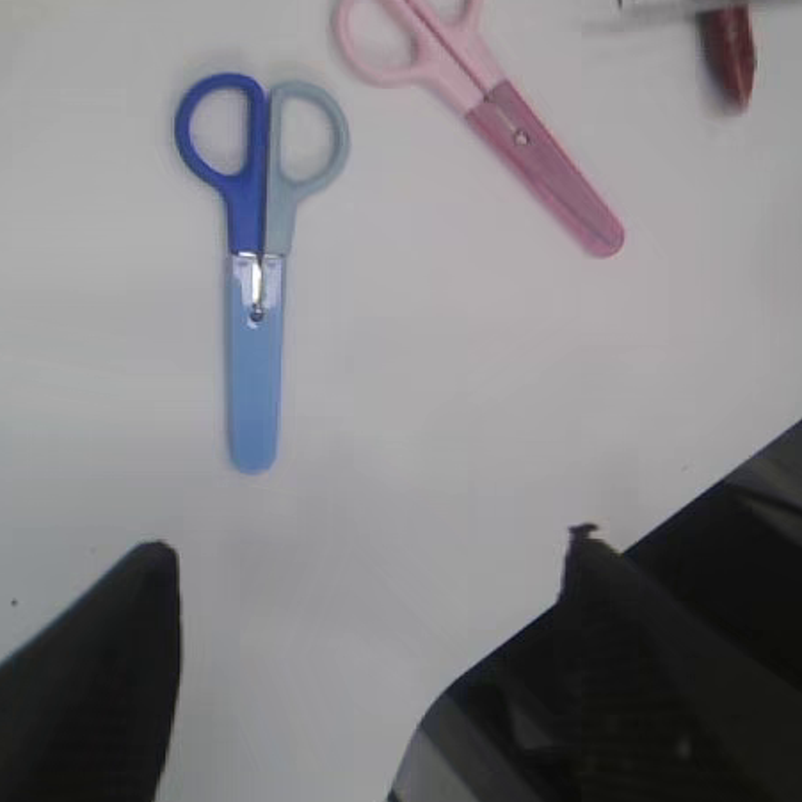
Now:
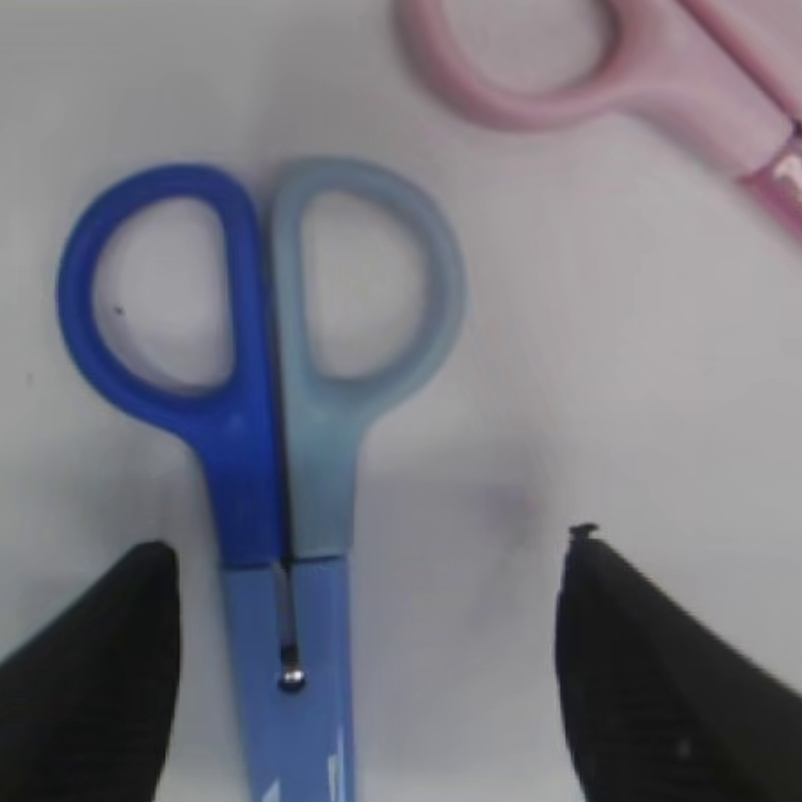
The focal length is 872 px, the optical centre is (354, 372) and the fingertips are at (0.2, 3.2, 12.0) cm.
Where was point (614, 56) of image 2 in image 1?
[414, 61]
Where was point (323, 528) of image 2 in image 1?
[278, 242]
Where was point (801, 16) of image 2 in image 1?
[485, 52]
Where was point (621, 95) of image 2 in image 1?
[416, 75]
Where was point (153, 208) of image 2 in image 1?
[219, 92]
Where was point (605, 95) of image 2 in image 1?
[410, 75]
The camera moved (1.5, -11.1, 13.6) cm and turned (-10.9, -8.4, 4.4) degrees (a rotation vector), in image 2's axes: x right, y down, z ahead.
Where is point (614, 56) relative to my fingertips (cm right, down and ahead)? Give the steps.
Match in image 1: (414, 61)
Lens distortion: small
Without the rotation = (414, 61) rotated by (10.9, 8.4, -4.4) degrees = (523, -161)
Parallax in y = -161 − 56 = -217 px
Pixels from centre = -161 − 372 = -533 px
Depth = (focal length × move down − pixels from centre × move ahead) ÷ parallax = (872 × (-11.1) − (-533) × 13.6) ÷ (-217) = (-9679.2 − (-7248.8)) ÷ (-217) = -2430.4 ÷ (-217) = 11.2 cm
Right of the camera = (x − centre x) × depth ÷ focal length = (614 − 354) × 11.2 ÷ 872 = 3.3 cm
Down from the camera = (y − centre y) × depth ÷ focal length = (56 − 372) × 11.2 ÷ 872 = -4.1 cm
Offset = (right, down, depth) − fingertips = (3.3, -4.1, 11.2) − (0.2, 3.2, 12.0) = (3.1, -7.3, -0.8) cm
If I closed now, would that point be between the fingertips? no
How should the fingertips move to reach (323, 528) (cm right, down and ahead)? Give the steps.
Match in image 1: (278, 242)
Lens distortion: small
Without the rotation = (278, 242) rotated by (10.9, 8.4, -4.4) degrees = (389, 67)
Parallax in y = 67 − 528 = -461 px
Pixels from centre = 67 − 372 = -305 px
Depth = (focal length × move down − pixels from centre × move ahead) ÷ parallax = (872 × (-11.1) − (-305) × 13.6) ÷ (-461) = (-9679.2 − (-4148)) ÷ (-461) = -5531.2 ÷ (-461) = 12.0 cm
Right of the camera = (x − centre x) × depth ÷ focal length = (323 − 354) × 12.0 ÷ 872 = -0.4 cm
Down from the camera = (y − centre y) × depth ÷ focal length = (528 − 372) × 12.0 ÷ 872 = 2.1 cm
Offset = (right, down, depth) − fingertips = (-0.4, 2.1, 12.0) − (0.2, 3.2, 12.0) = (-0.6, -1.1, 0.0) cm
If I closed now, would that point be between the fingertips? yes
